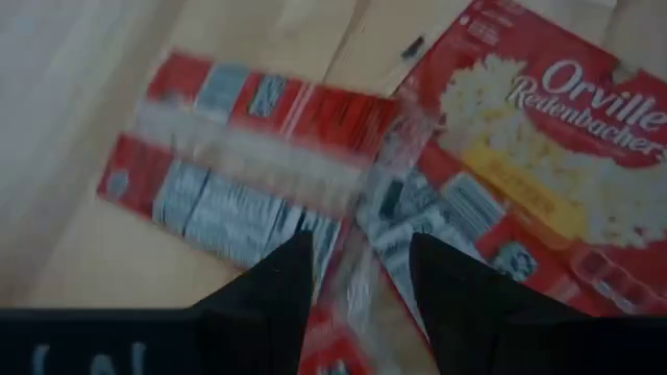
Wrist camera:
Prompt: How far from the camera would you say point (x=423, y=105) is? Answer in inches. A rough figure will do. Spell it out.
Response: seven inches

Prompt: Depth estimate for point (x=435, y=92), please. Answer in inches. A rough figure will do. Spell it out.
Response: seven inches

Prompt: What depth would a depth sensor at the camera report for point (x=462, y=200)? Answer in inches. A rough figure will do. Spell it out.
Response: seven inches

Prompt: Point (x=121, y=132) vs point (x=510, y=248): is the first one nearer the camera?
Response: no

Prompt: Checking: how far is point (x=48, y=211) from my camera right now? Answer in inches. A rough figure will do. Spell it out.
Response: eight inches

